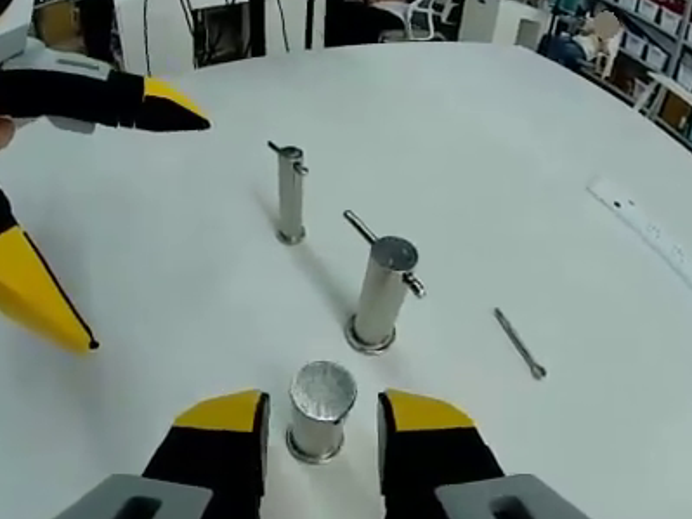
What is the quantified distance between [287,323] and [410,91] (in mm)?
361

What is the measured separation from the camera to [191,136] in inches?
12.08

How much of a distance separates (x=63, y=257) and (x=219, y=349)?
0.446 ft

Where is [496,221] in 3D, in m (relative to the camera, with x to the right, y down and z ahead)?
(0.118, -0.028, 0.270)

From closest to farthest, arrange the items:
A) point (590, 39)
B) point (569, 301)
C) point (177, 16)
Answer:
1. point (569, 301)
2. point (177, 16)
3. point (590, 39)

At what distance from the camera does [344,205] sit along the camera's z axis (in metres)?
0.260

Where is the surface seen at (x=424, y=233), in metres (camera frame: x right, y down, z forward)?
(0.054, -0.017, 0.251)

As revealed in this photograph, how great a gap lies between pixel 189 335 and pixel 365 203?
152mm

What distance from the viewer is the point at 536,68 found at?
0.661 meters

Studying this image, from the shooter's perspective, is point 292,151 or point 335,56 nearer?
point 292,151

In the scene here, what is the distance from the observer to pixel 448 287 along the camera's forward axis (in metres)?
0.220

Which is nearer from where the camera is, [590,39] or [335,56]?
[335,56]

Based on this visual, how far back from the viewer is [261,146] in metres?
0.303

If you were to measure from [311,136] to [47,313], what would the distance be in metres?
0.285

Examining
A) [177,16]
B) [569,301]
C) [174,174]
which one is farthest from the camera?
[177,16]

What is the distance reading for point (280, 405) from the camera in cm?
16.0

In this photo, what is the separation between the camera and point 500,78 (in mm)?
536

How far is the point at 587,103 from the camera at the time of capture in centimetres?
55.8

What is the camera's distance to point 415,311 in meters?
0.206

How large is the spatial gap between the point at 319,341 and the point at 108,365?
11.3 centimetres

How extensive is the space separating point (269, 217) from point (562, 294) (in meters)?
0.213

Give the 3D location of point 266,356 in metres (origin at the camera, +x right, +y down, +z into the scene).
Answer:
(-0.039, 0.049, 0.176)

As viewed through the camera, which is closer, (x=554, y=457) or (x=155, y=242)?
(x=554, y=457)
